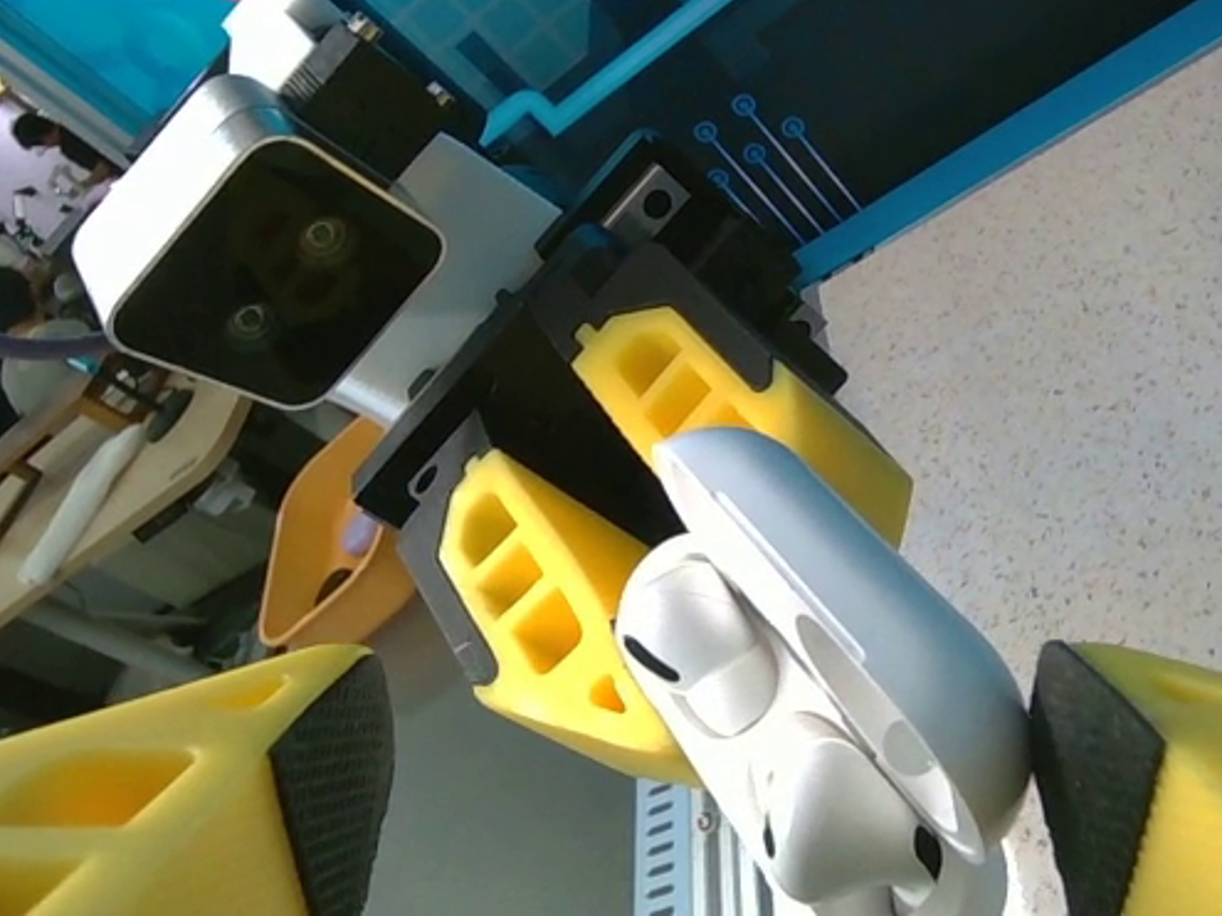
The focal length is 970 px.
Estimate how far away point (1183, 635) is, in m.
0.422
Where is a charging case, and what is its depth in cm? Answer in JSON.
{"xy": [875, 655], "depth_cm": 9.6}
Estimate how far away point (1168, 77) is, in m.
0.642
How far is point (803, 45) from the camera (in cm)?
70.6
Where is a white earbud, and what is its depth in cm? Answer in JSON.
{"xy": [687, 633], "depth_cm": 12.0}
